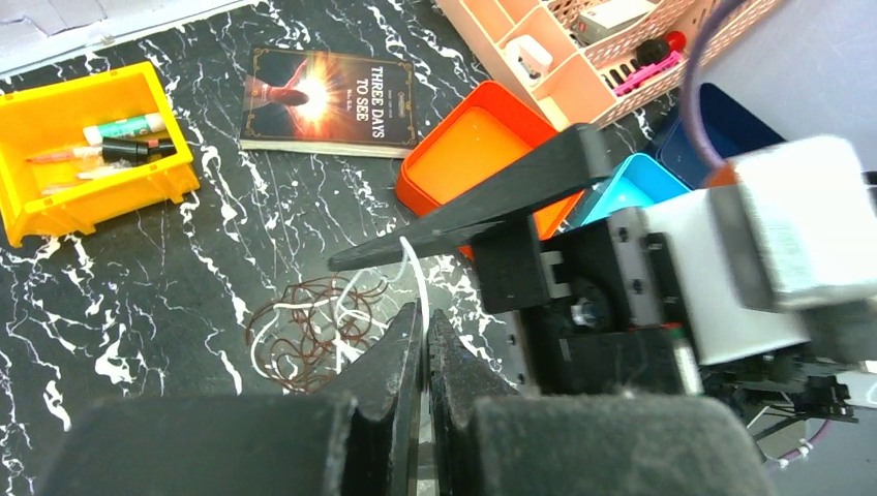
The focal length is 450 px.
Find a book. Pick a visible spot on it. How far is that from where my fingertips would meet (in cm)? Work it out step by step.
Where the fingertips would meet: pixel (423, 305), depth ≈ 14.9 cm
Book: pixel (327, 100), depth ≈ 55.1 cm
Forward = object depth - fingertip depth = 55.1 - 14.9 = 40.2 cm
Right of the fingertips ≈ -12.5 cm
Down from the fingertips ≈ -20.5 cm
Total distance = √(forward² + right² + down²) = √(40.2² + (-12.5)² + (-20.5)²) = 46.8 cm
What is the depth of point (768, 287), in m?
0.114
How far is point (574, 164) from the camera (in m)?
0.157
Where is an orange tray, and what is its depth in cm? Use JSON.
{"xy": [491, 129], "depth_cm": 59.9}
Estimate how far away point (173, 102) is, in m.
0.520
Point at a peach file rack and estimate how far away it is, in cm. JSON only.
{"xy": [571, 95], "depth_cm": 60.3}
